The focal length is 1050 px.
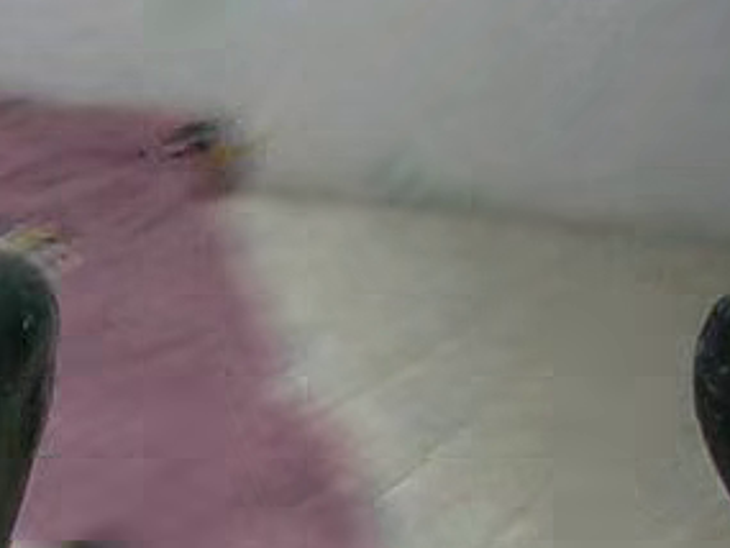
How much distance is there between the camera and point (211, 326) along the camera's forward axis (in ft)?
3.20

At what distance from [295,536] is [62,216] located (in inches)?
21.13

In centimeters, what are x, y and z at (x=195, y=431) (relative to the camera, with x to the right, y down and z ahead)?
(-13.4, 12.4, 82.0)

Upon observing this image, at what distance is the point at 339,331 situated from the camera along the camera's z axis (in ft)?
3.56

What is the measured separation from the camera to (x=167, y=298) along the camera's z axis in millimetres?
1013

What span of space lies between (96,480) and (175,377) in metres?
0.16

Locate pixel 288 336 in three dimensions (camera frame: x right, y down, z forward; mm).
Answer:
(-79, 62, 1054)

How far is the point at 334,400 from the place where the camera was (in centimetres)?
95.4

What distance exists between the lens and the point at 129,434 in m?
0.80

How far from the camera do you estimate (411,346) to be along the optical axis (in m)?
1.09

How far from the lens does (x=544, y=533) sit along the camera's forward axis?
83.4cm

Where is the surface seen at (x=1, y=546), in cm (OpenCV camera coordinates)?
(-3.2, 2.4, 8.9)

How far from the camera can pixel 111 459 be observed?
0.77 m

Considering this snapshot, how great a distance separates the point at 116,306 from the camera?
97.5 centimetres
